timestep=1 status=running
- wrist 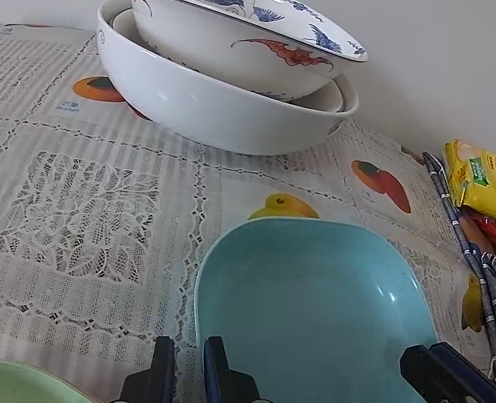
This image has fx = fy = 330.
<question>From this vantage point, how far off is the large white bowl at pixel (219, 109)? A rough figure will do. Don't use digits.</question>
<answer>seventeen centimetres</answer>
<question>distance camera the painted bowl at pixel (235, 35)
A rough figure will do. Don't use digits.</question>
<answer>fifteen centimetres</answer>
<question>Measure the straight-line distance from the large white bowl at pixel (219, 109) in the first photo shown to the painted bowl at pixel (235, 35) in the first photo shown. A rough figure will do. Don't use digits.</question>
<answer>four centimetres</answer>
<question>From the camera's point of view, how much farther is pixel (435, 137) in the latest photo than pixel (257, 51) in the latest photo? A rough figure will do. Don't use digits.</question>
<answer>twenty-seven centimetres</answer>
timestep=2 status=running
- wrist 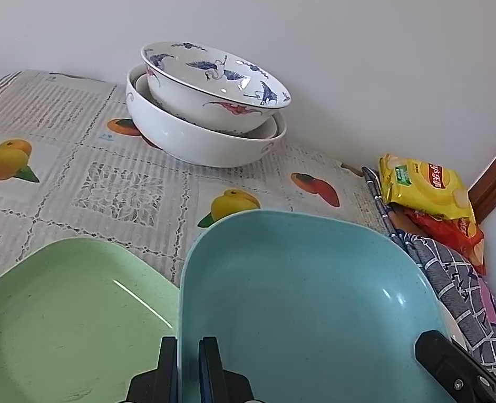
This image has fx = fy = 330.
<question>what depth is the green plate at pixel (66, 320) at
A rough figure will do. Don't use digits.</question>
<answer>eighteen centimetres</answer>
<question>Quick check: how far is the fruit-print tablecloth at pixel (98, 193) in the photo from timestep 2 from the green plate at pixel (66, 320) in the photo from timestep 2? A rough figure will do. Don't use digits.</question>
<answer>thirteen centimetres</answer>
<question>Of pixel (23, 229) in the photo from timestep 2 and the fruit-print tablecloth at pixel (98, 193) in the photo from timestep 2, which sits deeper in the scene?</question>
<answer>the fruit-print tablecloth at pixel (98, 193) in the photo from timestep 2</answer>
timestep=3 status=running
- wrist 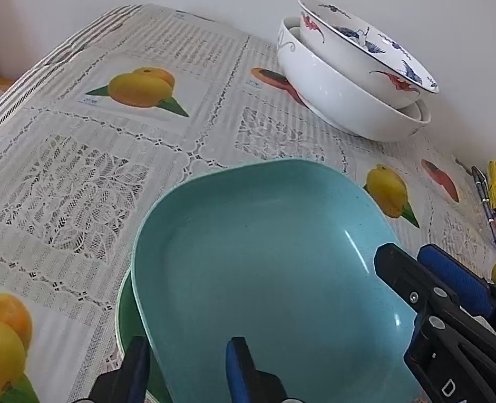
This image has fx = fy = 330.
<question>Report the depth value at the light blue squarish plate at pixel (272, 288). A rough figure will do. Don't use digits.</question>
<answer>fifteen centimetres</answer>
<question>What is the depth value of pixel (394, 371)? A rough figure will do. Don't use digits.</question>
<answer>fourteen centimetres</answer>
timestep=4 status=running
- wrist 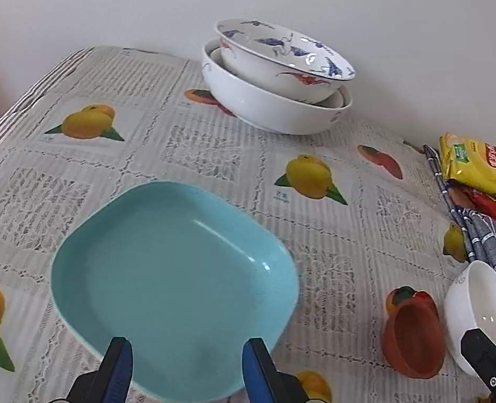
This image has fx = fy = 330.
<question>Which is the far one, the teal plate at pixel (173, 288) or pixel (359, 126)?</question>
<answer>pixel (359, 126)</answer>
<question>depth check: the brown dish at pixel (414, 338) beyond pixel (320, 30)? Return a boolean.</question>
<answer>false</answer>
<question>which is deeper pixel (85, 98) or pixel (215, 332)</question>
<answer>pixel (85, 98)</answer>
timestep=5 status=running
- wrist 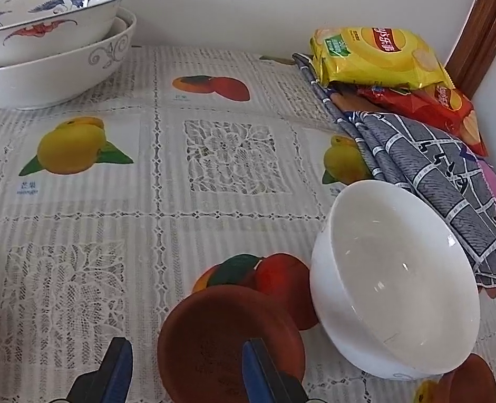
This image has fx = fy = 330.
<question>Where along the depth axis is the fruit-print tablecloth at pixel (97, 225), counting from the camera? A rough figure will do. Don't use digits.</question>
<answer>nineteen centimetres</answer>
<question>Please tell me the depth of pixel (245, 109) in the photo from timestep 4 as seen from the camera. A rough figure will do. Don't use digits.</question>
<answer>thirty-five centimetres</answer>
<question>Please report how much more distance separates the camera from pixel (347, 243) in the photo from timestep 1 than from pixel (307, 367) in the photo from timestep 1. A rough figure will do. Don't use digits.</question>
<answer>four centimetres</answer>
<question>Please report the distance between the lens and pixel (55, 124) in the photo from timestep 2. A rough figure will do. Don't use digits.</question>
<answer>thirty-three centimetres</answer>
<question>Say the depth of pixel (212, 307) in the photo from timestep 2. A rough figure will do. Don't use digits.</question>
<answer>fourteen centimetres</answer>
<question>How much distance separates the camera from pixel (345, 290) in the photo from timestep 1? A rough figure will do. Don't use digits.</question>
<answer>eighteen centimetres</answer>
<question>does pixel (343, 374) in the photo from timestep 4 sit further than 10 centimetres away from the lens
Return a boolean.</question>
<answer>true</answer>
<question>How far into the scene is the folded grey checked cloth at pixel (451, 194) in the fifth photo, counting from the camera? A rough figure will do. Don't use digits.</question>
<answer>twenty-three centimetres</answer>
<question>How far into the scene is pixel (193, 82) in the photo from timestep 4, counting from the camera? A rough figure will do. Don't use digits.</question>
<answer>forty-four centimetres</answer>
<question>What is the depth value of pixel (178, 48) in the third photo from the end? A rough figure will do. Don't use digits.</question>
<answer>thirty-three centimetres</answer>
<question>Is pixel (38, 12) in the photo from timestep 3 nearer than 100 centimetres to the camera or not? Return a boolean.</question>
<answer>true</answer>
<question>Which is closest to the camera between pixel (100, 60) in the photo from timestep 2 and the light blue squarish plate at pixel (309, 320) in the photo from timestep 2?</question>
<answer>the light blue squarish plate at pixel (309, 320) in the photo from timestep 2</answer>
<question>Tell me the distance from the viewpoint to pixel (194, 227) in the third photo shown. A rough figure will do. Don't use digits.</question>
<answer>fifteen centimetres</answer>
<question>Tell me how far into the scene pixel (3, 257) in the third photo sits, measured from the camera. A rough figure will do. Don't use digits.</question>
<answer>fourteen centimetres</answer>
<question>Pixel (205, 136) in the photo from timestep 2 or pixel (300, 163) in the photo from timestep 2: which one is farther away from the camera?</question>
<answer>pixel (300, 163) in the photo from timestep 2</answer>
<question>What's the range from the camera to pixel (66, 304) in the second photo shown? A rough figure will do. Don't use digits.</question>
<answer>eighteen centimetres</answer>
